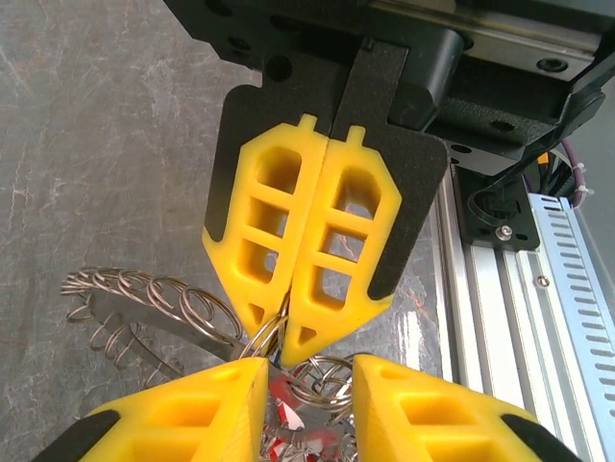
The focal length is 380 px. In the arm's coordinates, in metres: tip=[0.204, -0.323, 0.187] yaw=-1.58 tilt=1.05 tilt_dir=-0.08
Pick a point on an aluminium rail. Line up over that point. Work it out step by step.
Aluminium rail: at (500, 279)
Where the gripper would land: (276, 442)
Error right in the image ≈ 0.186 m
Error up in the image ≈ 0.124 m
Image right, in the arm's axes = (cos(yaw), sin(yaw)) = (cos(-1.58), sin(-1.58)) = (-0.009, -1.000)
Image up, in the arm's axes = (-sin(yaw), cos(yaw)) = (1.000, -0.009)
Move = error right × image right + error up × image up = 0.186 × (-0.009, -1.000) + 0.124 × (1.000, -0.009) = (0.122, -0.187) m
New position = tip + move = (0.204, -0.323) + (0.122, -0.187) = (0.326, -0.510) m
Distance to move = √(0.122² + (-0.187)²) = 0.223 m
Lined up already (within 0.02 m)? 0.223 ≥ 0.02, so no
